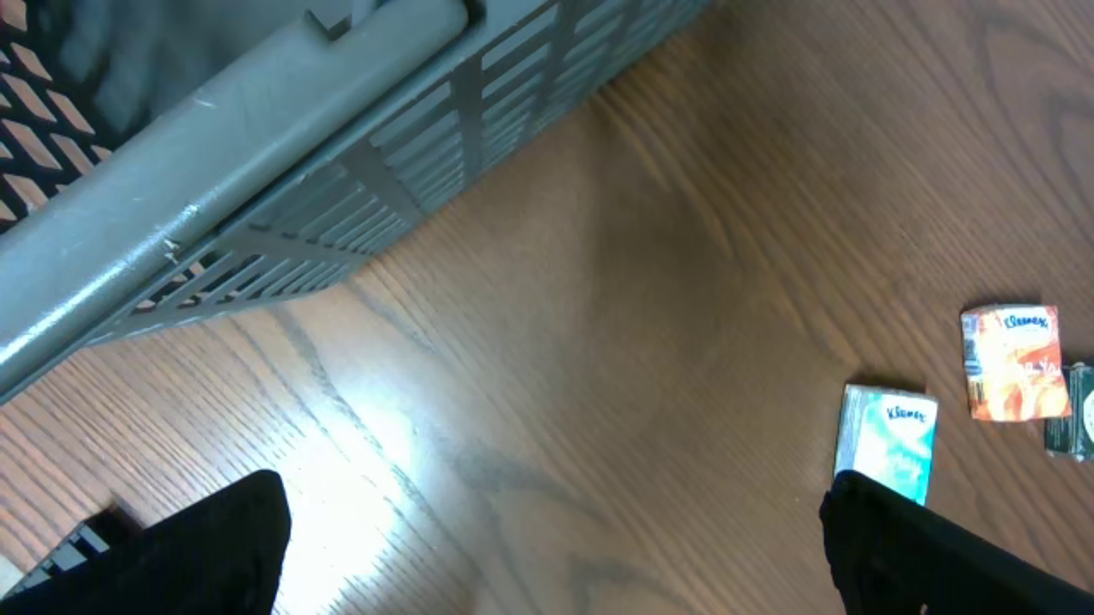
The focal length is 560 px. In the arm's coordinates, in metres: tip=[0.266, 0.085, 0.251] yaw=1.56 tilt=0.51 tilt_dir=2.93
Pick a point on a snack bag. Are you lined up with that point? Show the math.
Snack bag: pixel (1012, 332)
Where the gripper would land: (503, 379)
Error right in the image ≈ 0.326 m
Error up in the image ≈ 0.034 m
Image right, in the arm's axes = (cos(yaw), sin(yaw)) = (cos(1.56), sin(1.56)) = (0.011, 1.000)
Image up, in the arm's axes = (-sin(yaw), cos(yaw)) = (-1.000, 0.011)
Move = error right · image right + error up · image up = 0.326 · (0.011, 1.000) + 0.034 · (-1.000, 0.011) = (-0.030, 0.326) m
New position = tip + move = (0.266, 0.085) + (-0.030, 0.326) = (0.236, 0.411) m
Length of the move = √((-0.030)² + 0.326²) = 0.327 m
Lined up (within 0.02 m)? 0.327 ≥ 0.02, so no
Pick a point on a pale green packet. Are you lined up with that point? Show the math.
Pale green packet: pixel (891, 417)
Where the gripper would land: (503, 379)
Error right in the image ≈ 0.241 m
Error up in the image ≈ -0.020 m
Image right, in the arm's axes = (cos(yaw), sin(yaw)) = (cos(1.56), sin(1.56)) = (0.011, 1.000)
Image up, in the arm's axes = (-sin(yaw), cos(yaw)) = (-1.000, 0.011)
Move = error right · image right + error up · image up = 0.241 · (0.011, 1.000) + (-0.020) · (-1.000, 0.011) = (0.023, 0.241) m
New position = tip + move = (0.266, 0.085) + (0.023, 0.241) = (0.289, 0.326) m
Length of the move = √(0.023² + 0.241²) = 0.242 m
Lined up (within 0.02 m)? 0.242 ≥ 0.02, so no
